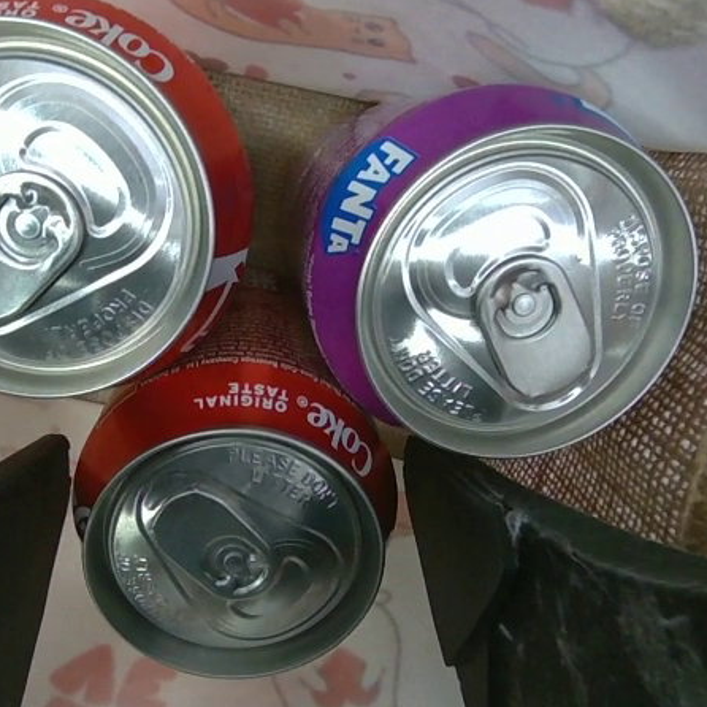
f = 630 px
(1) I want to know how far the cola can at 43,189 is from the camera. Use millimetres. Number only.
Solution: 87
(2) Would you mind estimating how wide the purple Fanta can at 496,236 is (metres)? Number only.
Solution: 0.061
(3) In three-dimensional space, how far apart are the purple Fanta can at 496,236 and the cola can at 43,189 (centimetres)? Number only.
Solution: 6.8
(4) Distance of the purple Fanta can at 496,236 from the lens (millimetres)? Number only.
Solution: 97
